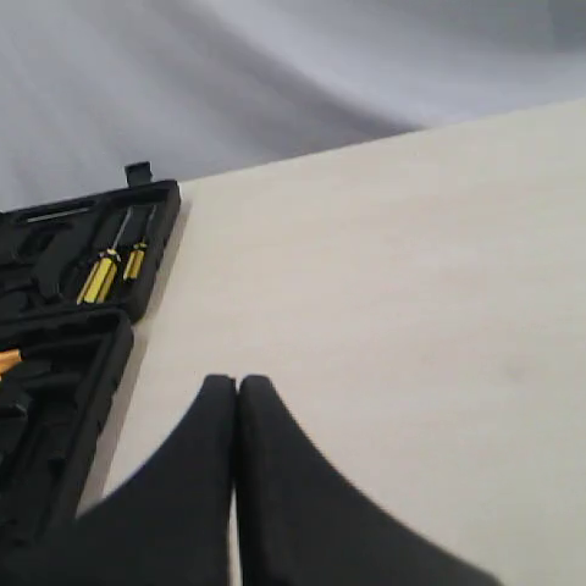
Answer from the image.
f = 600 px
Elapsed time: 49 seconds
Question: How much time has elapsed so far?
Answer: 49 seconds have elapsed.

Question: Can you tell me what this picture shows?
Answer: A dark gripper points over a mostly bare, pale tabletop with an open black tool case at the left and a whitish cloth behind it.

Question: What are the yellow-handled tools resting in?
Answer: An open black case

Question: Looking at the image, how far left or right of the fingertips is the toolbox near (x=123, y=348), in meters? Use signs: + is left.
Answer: +0.071

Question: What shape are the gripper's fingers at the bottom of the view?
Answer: They are wedge-shaped, narrowing toward their rounded tips.

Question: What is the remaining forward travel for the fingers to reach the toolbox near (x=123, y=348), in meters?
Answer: 0.297

